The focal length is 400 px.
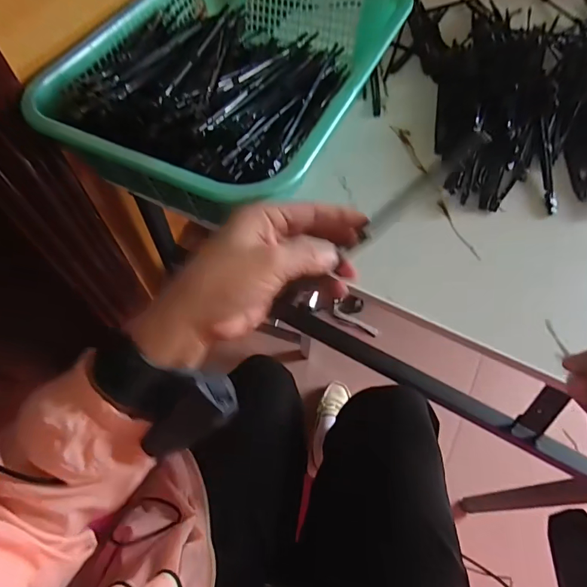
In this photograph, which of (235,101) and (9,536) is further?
(235,101)

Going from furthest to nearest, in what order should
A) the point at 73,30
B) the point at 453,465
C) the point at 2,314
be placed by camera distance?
1. the point at 453,465
2. the point at 2,314
3. the point at 73,30

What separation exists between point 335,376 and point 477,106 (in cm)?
89.8

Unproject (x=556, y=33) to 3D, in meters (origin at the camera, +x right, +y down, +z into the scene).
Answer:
(0.367, -0.366, 0.593)

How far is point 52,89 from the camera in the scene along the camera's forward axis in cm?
39.4

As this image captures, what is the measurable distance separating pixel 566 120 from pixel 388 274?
0.892ft

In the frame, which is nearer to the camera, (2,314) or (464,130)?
(464,130)

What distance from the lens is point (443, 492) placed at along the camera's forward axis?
503mm

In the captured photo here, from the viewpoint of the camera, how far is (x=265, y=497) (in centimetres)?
48.1

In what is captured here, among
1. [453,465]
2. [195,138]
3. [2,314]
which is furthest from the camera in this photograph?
[453,465]

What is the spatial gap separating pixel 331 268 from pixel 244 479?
33.2 centimetres

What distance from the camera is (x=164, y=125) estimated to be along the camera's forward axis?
33.3 centimetres

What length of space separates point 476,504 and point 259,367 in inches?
25.43

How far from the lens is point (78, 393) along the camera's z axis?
0.798 ft

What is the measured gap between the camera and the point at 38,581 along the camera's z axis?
0.825 ft

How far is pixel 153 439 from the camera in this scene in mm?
262

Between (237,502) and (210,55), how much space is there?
480mm

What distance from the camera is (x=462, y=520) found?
3.037ft

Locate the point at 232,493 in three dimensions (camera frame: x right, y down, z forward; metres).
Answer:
(-0.073, 0.235, 0.474)

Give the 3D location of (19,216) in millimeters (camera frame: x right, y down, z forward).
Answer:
(-333, -94, 466)

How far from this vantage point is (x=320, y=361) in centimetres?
124.5

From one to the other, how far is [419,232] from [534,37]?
1.020 feet

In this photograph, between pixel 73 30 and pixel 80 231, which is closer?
pixel 73 30
